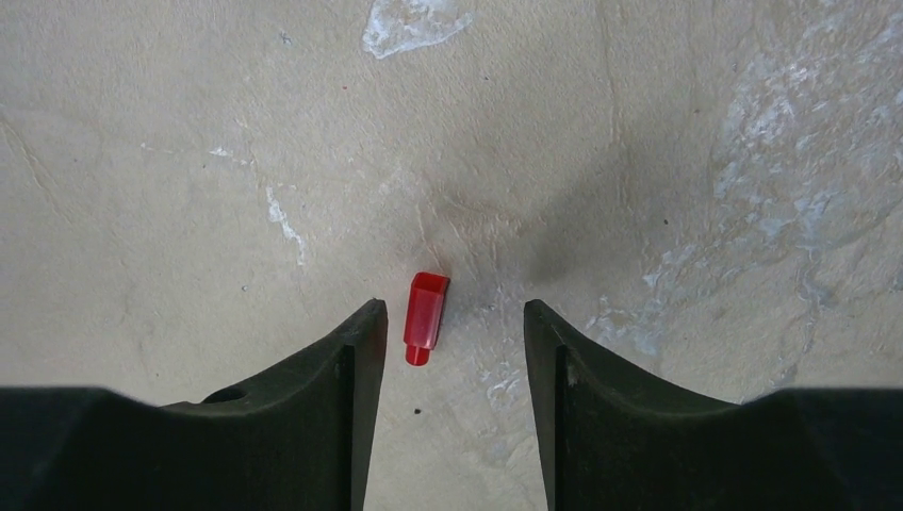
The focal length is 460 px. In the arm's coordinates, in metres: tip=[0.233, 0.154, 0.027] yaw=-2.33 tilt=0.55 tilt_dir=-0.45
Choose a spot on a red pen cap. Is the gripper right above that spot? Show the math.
Red pen cap: pixel (430, 284)
Going straight down, the gripper lands at: (464, 288)
Error right in the picture: about -0.011 m
Error up in the picture: about 0.004 m
Picture right, in the arm's axes = (cos(yaw), sin(yaw)) = (cos(-2.33), sin(-2.33)) = (-0.688, -0.725)
Picture up, in the arm's axes = (-sin(yaw), cos(yaw)) = (0.725, -0.688)
Move = error right * picture right + error up * picture up = -0.011 * (-0.688, -0.725) + 0.004 * (0.725, -0.688) = (0.010, 0.005) m
Goal = tip + move = (0.233, 0.154) + (0.010, 0.005) = (0.243, 0.159) m
Length of the move = sqrt(0.010^2 + 0.005^2) = 0.011 m
Lined up (within 0.02 m)? 0.011 < 0.02, so yes
